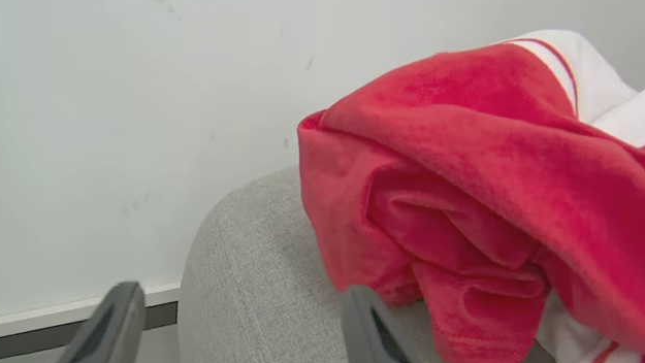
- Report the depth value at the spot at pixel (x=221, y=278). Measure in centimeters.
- 30.7 cm
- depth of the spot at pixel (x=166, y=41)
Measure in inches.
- 21.3 in
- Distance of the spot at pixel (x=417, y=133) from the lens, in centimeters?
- 18.5 cm
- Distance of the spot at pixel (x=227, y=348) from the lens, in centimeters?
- 26.5 cm
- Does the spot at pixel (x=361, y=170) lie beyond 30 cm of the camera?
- no
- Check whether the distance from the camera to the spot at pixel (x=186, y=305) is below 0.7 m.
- yes
